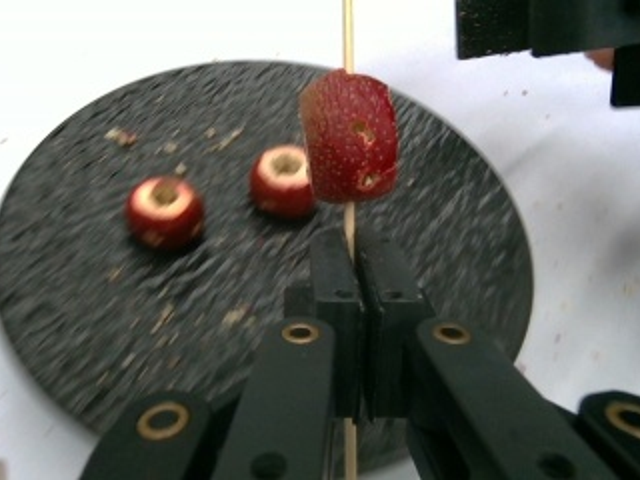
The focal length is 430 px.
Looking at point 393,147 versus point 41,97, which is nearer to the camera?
point 393,147

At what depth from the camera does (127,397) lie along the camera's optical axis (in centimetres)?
12.4

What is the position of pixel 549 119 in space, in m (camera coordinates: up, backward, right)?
(0.078, -0.285, 0.148)

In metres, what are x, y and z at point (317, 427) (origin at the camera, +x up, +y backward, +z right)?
(-0.023, -0.052, 0.000)

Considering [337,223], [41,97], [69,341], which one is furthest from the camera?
[41,97]

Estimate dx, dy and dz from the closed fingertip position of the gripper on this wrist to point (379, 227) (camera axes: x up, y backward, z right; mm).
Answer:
(12, -80, 20)

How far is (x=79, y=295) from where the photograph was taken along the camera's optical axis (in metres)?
0.144

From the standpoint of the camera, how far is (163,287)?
0.157m

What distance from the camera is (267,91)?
232mm

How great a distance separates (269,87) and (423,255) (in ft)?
0.408

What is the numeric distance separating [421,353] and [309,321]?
0.019 metres

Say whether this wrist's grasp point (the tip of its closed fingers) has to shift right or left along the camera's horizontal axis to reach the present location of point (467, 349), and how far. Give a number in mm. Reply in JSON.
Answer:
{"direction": "right", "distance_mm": 16}

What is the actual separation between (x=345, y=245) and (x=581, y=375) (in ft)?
0.430

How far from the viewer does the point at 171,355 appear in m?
0.139

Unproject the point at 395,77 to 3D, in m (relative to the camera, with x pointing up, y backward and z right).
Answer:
(0.109, -0.292, 0.050)

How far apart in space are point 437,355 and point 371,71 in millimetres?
263

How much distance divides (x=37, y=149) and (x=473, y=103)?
9.78 inches

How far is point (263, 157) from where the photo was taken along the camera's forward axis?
0.599 ft

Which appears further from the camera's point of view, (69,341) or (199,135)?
(199,135)

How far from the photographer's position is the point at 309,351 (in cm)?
6.7

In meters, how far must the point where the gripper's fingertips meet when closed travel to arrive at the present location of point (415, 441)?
0.048

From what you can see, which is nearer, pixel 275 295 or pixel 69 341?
pixel 69 341

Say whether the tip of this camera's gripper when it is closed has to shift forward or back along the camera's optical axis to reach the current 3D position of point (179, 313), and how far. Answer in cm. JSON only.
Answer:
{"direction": "forward", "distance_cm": 3.8}

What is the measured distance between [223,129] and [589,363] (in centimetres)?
19.2

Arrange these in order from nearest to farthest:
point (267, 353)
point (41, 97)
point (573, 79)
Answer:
1. point (267, 353)
2. point (41, 97)
3. point (573, 79)

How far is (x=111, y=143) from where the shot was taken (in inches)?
7.54

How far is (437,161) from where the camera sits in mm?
214
